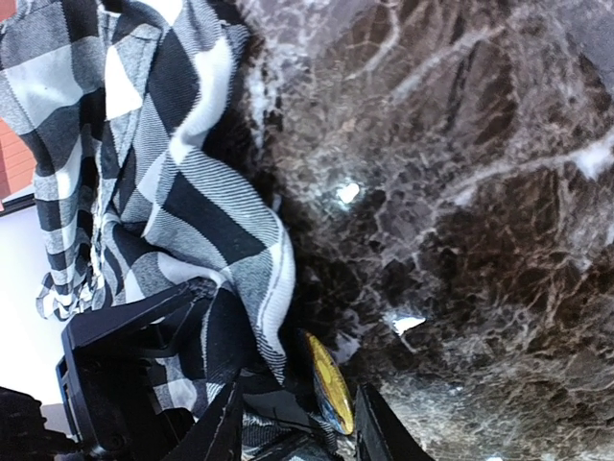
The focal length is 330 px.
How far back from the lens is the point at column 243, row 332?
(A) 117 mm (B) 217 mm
(A) 117 mm
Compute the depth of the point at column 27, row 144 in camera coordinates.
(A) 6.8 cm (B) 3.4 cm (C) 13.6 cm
(C) 13.6 cm
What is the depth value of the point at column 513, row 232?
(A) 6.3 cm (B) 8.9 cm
(A) 6.3 cm
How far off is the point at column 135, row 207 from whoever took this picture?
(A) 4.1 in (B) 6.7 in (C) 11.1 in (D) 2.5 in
(B) 6.7 in
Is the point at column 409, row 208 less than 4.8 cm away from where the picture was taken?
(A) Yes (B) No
(B) No
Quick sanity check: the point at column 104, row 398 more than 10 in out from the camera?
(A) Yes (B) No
(B) No
